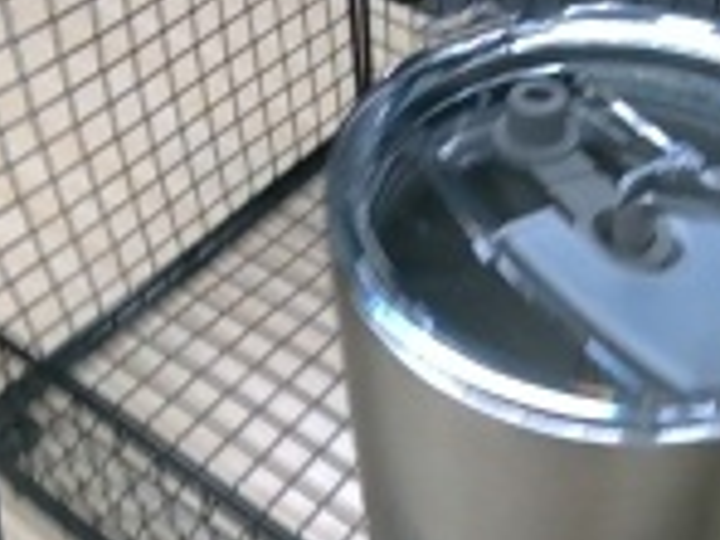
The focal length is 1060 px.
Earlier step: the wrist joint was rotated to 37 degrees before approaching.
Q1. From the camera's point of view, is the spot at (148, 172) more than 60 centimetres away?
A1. no

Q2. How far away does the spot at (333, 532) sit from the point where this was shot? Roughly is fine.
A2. approx. 31 centimetres

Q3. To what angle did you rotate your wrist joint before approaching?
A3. I rotated my wrist joint to 37 degrees.

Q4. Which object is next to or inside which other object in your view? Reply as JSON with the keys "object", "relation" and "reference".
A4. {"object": "metal tumbler", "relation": "next to", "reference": "black wire mesh"}

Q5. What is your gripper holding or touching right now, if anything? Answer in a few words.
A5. No gripper contact is visible.

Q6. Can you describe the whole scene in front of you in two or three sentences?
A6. A metal tumbler with a clear lid fills the right side of the view, and the lid has a grey sliding piece on it. Black wire mesh panels with dark frame bars take up the left side, with a pale surface showing through them. The picture is rather blurry.

